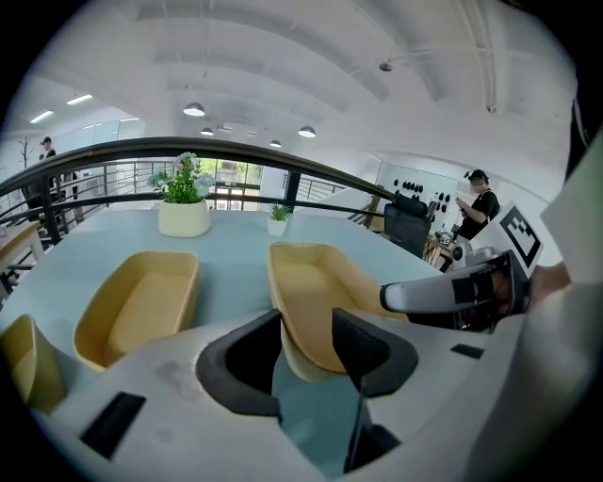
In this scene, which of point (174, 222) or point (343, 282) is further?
point (174, 222)

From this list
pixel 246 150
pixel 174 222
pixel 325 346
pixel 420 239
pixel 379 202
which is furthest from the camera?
pixel 379 202

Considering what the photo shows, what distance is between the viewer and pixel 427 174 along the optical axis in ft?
11.025

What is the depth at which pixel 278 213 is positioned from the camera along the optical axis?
37.7 centimetres

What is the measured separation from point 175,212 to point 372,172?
17.951 feet

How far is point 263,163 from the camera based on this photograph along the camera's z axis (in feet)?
1.902

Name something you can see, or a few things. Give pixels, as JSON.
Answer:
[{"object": "person", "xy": [479, 203]}]

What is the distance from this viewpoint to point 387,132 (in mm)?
2735

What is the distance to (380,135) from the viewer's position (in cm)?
291.3

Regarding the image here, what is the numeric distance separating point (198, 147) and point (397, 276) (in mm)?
787

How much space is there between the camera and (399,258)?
1.484ft

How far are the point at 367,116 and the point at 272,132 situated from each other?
3.834 meters

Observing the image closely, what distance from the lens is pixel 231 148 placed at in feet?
1.555

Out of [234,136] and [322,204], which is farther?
[234,136]

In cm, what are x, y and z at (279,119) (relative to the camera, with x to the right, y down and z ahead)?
(-89.7, -448.8, 432.2)

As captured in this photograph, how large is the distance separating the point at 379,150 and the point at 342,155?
1344 mm

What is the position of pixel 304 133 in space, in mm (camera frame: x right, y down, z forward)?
(35, -3056, 3526)

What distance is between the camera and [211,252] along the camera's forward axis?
252 millimetres
